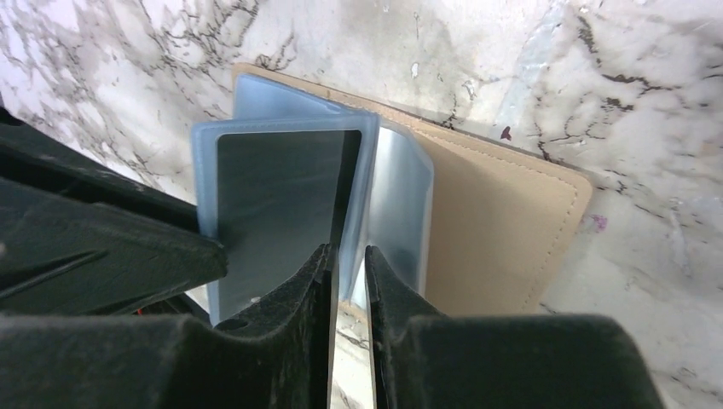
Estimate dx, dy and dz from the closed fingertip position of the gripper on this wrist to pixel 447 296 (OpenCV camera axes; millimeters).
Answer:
(40, 18, 3)

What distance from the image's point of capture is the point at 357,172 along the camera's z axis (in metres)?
0.149

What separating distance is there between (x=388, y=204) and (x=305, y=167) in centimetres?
3.8

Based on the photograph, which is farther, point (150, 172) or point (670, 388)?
point (150, 172)

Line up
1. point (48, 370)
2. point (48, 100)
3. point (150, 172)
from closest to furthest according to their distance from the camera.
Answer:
1. point (48, 370)
2. point (150, 172)
3. point (48, 100)

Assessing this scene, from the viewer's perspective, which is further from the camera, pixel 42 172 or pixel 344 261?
pixel 344 261

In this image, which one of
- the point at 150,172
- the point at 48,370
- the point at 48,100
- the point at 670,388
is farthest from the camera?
the point at 48,100

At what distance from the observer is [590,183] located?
110 mm

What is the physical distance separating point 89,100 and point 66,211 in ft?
0.780

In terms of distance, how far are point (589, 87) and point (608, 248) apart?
50 mm

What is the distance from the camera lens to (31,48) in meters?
0.314

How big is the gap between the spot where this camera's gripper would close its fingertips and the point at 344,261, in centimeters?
2.0

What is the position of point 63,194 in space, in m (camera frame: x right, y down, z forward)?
(-0.097, -0.004, 0.118)

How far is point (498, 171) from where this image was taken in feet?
0.404

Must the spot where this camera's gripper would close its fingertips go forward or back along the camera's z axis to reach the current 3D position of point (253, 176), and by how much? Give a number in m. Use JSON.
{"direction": "back", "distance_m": 0.023}

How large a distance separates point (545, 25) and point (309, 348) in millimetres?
108

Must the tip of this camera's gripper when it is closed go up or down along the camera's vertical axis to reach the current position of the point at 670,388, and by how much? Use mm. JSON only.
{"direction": "down", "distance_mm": 40}

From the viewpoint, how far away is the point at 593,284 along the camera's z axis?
120 mm

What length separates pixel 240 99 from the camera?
0.565 ft

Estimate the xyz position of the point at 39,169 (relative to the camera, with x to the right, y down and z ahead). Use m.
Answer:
(-0.101, -0.011, 0.114)

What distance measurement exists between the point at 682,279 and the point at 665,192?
0.027 meters

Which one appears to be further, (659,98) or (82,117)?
(82,117)

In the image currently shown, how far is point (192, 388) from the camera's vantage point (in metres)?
0.036

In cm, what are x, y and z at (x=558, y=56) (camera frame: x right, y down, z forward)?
(5.6, -4.3, 10.6)

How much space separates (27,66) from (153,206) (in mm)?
336

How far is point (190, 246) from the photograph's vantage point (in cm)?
12.0

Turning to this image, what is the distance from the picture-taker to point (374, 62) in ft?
0.455
